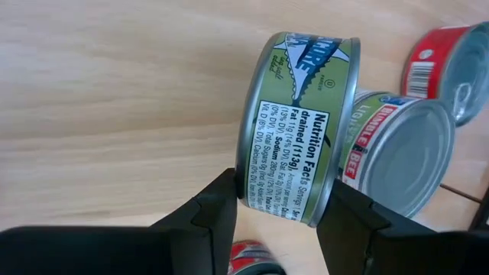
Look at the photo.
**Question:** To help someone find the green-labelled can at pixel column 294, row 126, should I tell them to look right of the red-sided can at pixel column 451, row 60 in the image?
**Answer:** no

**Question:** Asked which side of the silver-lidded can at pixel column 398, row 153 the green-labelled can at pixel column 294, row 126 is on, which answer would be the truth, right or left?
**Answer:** left

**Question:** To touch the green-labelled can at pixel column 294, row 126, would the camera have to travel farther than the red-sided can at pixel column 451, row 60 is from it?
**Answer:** no

